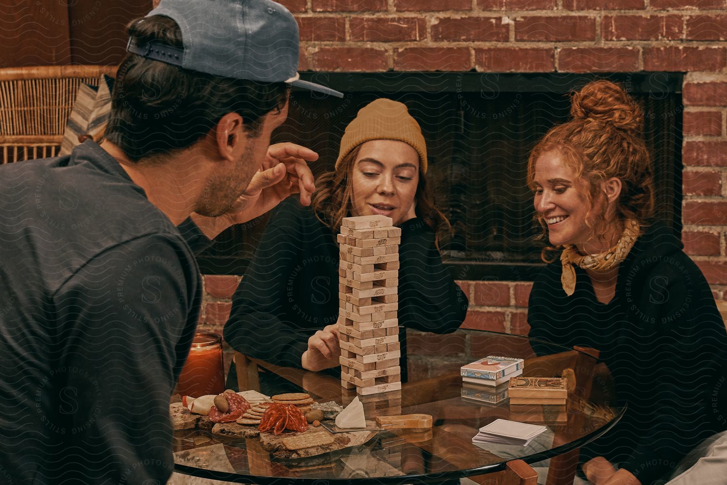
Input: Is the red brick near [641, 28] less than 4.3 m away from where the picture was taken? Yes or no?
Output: Yes.
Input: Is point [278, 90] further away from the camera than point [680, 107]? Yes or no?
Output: No.
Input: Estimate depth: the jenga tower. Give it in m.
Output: 1.97
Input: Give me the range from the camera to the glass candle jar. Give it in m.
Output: 2.04
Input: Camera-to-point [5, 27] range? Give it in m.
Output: 2.77
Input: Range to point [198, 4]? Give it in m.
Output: 1.69
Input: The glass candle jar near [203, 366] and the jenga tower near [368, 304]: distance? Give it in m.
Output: 0.32
